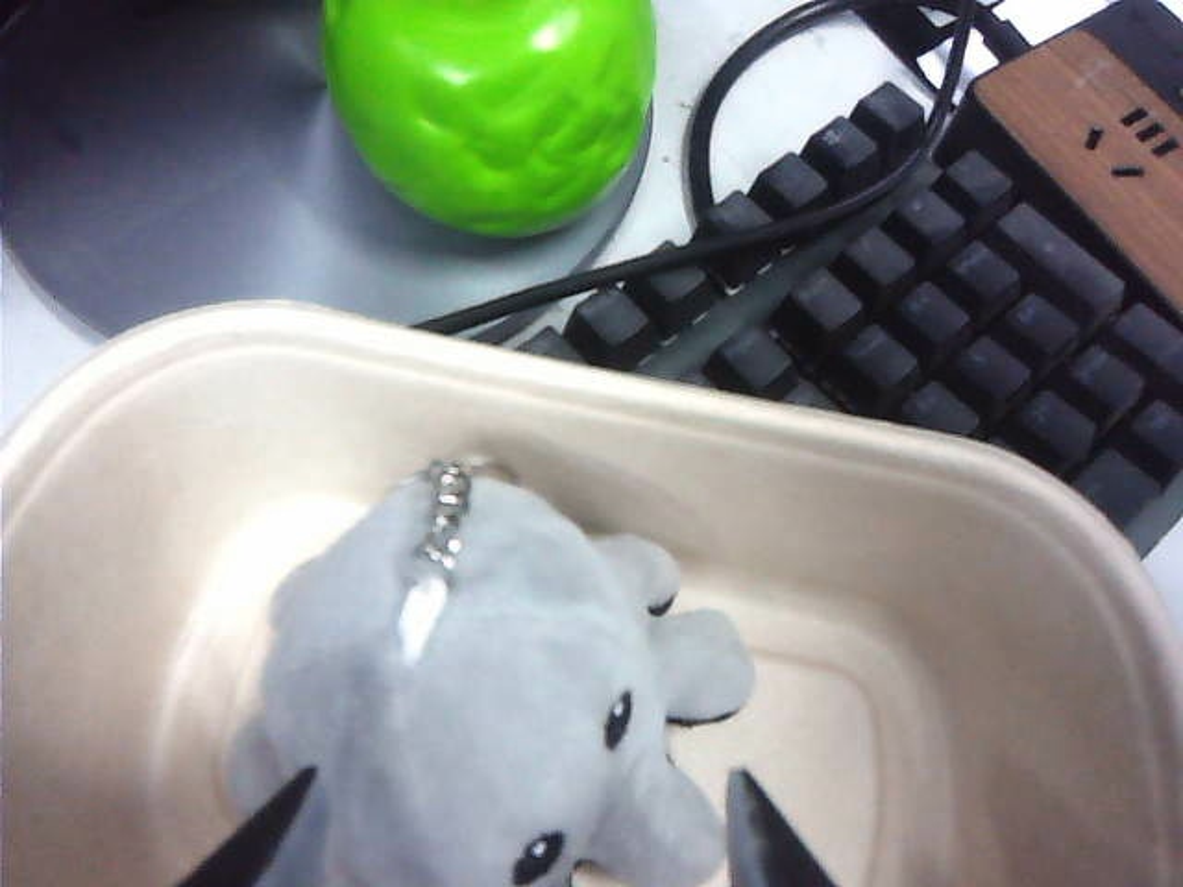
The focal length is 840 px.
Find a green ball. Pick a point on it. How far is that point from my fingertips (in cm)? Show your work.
Where the fingertips would meet: at (525, 781), depth ≈ 9.5 cm
Green ball: at (490, 102), depth ≈ 18.1 cm
Ahead = object depth - fingertip depth = 18.1 - 9.5 = 8.6 cm
Right of the fingertips ≈ -1.6 cm
Down from the fingertips ≈ -11.2 cm
Total distance = sqrt(ahead^2 + right^2 + down^2) = sqrt(8.6^2 + (-1.6)^2 + (-11.2)^2) = 14.2 cm
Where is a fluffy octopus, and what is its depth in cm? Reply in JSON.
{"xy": [481, 684], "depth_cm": 10.6}
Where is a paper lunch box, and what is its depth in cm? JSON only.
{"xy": [738, 405], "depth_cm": 13.8}
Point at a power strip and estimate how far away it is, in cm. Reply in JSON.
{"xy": [1091, 130], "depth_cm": 23.9}
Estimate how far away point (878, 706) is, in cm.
16.6
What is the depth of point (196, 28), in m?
0.266
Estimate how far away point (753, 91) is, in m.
0.284
